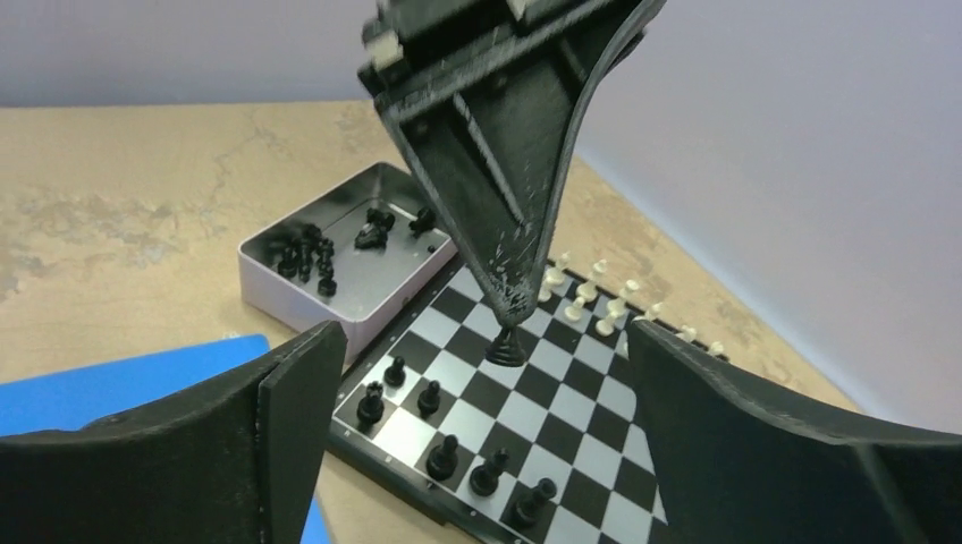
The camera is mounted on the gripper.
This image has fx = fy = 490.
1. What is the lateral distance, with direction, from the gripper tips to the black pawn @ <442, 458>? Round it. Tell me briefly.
Around 0.03 m to the left.
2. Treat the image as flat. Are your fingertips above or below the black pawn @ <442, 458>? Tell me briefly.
In the image, the fingertips are above the black pawn @ <442, 458>.
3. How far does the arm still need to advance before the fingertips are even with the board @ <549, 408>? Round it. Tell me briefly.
About 0.08 m along the axis.
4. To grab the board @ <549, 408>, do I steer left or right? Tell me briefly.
Right, as far as I can tell.
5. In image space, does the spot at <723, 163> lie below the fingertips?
No.
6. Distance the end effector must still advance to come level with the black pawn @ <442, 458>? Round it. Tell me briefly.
0.03 m forward.
